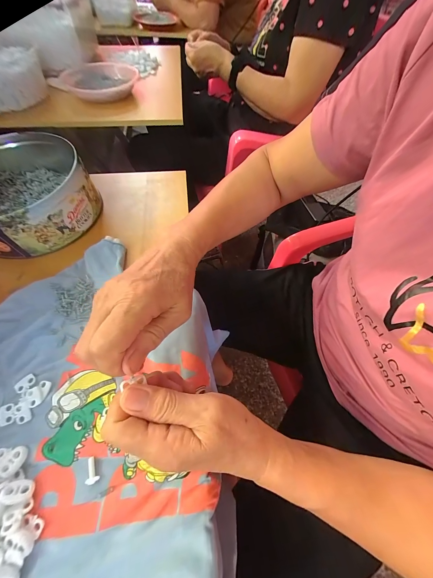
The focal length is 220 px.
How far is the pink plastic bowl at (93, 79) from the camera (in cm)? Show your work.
Edge pixels: (47, 82), (136, 82)
Actual size ≈ 25.1 cm
Size in pixels = 136 − 47 = 89 px
Distance from the camera = focal length × actual size / size in pixels = 220 × 25.1 / 89 = 62.0 cm
